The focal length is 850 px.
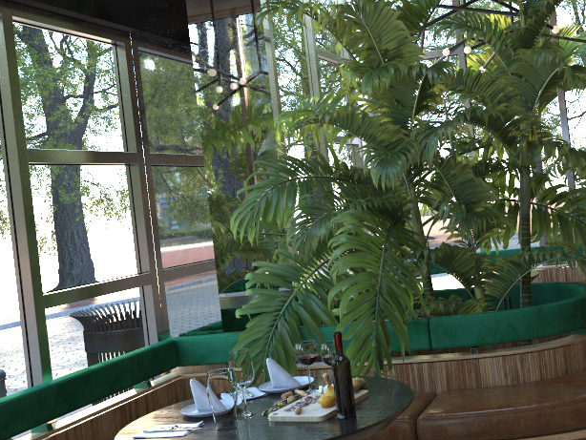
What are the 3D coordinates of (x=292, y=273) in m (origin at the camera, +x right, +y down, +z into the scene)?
(0.00, 0.30, 4.84)

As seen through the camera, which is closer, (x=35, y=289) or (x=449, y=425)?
(x=449, y=425)

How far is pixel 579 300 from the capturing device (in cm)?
439

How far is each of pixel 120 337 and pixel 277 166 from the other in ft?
4.21

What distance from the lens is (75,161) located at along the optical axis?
458 centimetres

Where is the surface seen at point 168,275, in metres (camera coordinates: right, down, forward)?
(-0.71, 0.32, 5.13)

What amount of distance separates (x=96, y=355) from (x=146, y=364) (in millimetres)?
254

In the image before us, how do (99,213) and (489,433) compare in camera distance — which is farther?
(99,213)

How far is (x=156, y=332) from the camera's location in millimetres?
5104

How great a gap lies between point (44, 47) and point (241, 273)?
171 cm

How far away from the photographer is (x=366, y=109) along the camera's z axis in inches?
214

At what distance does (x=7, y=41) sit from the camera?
4.21 m

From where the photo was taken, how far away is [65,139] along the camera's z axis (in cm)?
462

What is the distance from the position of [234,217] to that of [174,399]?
1.07m

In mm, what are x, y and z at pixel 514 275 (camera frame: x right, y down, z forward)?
(1279, 325, 4799)

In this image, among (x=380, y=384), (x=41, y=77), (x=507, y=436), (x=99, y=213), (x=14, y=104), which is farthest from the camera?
(x=99, y=213)

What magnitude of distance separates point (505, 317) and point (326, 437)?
5.95 feet

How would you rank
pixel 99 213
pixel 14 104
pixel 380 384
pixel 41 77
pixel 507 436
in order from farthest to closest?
pixel 99 213 → pixel 41 77 → pixel 14 104 → pixel 507 436 → pixel 380 384

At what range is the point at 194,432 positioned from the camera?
3.11 m

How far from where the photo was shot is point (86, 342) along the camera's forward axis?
4619 mm

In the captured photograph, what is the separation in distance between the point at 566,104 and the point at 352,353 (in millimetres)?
5048

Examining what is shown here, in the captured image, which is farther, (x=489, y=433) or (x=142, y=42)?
(x=142, y=42)

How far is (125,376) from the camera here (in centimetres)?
454
